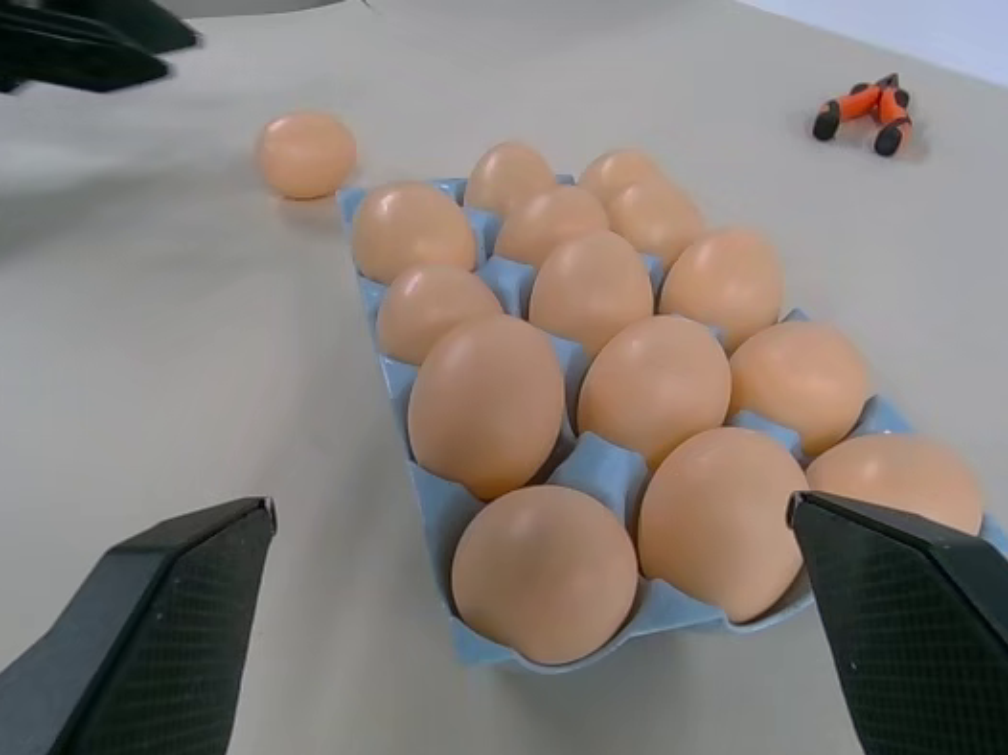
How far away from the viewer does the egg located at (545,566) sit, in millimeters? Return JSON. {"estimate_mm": 160}
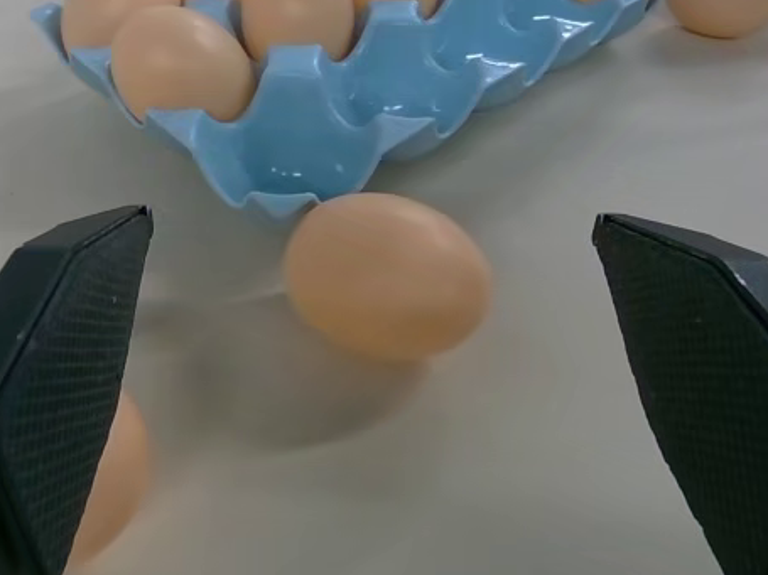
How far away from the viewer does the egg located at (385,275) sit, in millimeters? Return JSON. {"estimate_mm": 140}
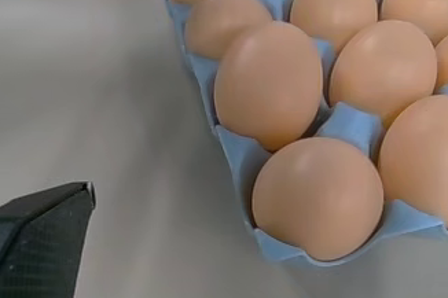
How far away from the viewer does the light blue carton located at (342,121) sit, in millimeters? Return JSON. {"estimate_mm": 199}
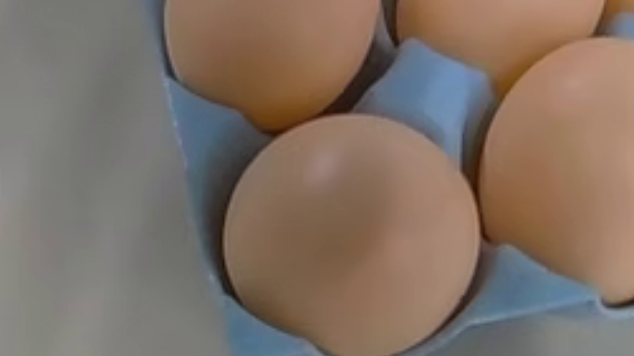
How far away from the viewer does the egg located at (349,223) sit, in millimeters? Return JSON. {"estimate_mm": 153}
